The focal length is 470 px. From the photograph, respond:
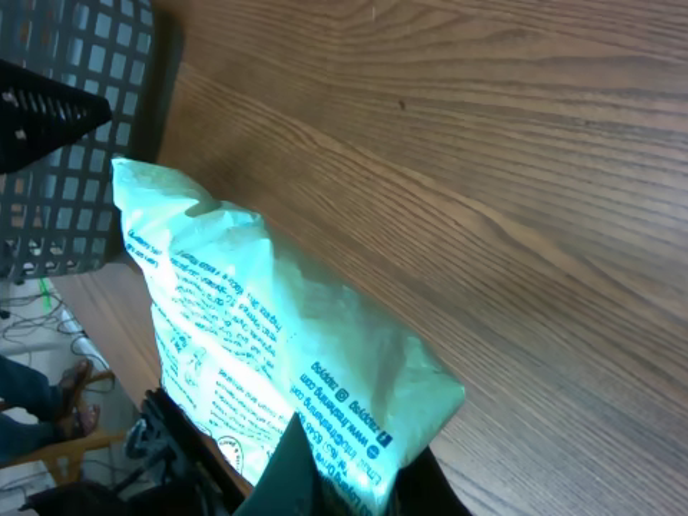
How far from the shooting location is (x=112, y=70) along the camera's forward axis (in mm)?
524

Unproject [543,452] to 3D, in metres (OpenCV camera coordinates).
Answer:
(0.130, 0.126, 0.294)

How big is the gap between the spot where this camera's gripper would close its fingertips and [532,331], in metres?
0.238

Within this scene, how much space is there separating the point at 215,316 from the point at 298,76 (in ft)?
1.301

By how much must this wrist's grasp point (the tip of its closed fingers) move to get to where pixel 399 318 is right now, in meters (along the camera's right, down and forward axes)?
(0.039, 0.014, 0.271)

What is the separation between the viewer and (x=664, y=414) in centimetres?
25.2

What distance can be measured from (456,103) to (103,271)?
57.1 cm

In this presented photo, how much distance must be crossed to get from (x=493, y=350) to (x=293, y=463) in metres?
0.275

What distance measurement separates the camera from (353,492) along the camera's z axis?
67mm

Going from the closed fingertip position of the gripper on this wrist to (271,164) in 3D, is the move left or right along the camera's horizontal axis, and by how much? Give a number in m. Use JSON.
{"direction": "left", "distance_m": 0.076}

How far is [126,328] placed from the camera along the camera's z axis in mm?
643

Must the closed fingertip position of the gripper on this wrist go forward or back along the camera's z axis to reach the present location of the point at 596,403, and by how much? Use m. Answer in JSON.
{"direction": "forward", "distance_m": 0.179}

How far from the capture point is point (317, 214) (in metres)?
0.425

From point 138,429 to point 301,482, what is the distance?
1.922ft

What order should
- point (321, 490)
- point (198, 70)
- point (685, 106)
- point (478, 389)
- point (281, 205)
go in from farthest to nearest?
point (198, 70) → point (281, 205) → point (478, 389) → point (685, 106) → point (321, 490)

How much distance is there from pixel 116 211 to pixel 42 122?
32.8 cm

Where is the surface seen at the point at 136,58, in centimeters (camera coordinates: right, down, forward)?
(-23.6, -22.9, 54.0)

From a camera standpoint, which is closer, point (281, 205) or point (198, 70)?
point (281, 205)

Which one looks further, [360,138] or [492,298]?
[360,138]

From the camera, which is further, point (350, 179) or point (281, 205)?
point (281, 205)

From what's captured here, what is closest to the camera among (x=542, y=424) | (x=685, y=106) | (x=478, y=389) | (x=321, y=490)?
(x=321, y=490)

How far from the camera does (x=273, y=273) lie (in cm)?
9.0

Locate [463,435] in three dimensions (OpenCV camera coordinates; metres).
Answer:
(0.086, 0.127, 0.329)

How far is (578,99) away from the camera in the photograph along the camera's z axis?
285 mm

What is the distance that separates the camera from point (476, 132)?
12.95 inches

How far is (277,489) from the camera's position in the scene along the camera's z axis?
0.202ft

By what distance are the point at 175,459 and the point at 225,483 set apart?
72mm
